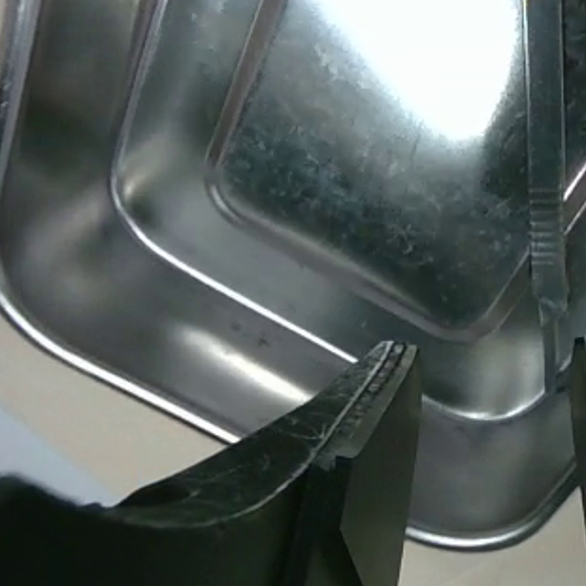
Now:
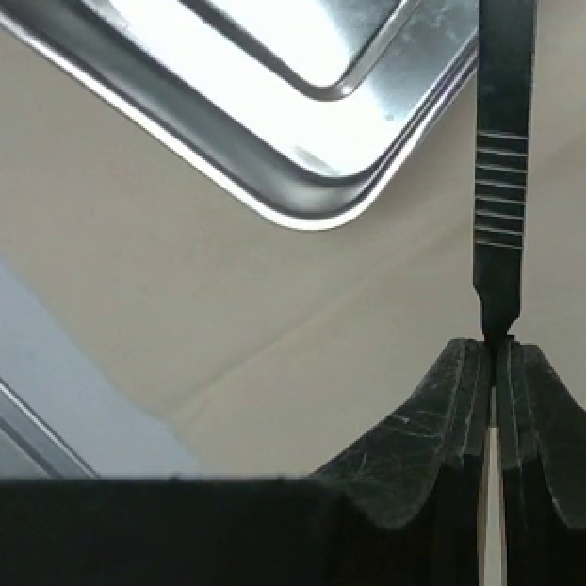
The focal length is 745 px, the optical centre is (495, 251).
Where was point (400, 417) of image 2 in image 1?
on the gripper
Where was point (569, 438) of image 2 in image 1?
on the gripper
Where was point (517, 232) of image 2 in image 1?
moved
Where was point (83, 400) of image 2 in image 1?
out of view
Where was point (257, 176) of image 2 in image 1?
hidden
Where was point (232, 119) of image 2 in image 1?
hidden
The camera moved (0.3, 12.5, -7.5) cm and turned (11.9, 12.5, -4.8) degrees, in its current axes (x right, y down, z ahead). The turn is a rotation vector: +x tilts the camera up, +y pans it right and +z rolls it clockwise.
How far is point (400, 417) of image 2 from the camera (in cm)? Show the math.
In image 1: it moves with the camera, so can't triangulate
Depth ≈ 9.7 cm
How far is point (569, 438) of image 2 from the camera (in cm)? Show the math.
In image 1: it moves with the camera, so can't triangulate
Depth ≈ 8.9 cm
